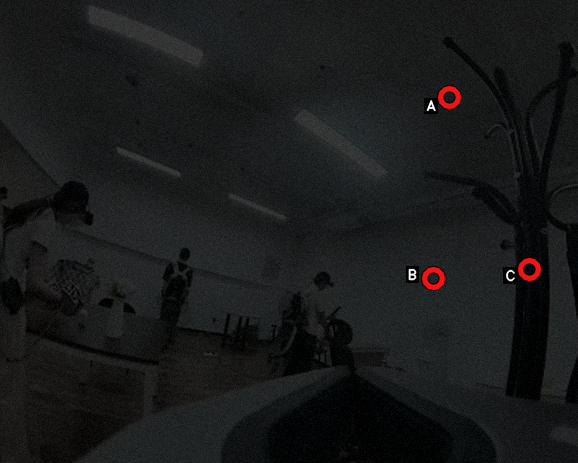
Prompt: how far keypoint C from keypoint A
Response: Around 9.9 feet.

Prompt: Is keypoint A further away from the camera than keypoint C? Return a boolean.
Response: True

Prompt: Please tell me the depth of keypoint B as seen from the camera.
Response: Keypoint B sits about 8.7 feet away.

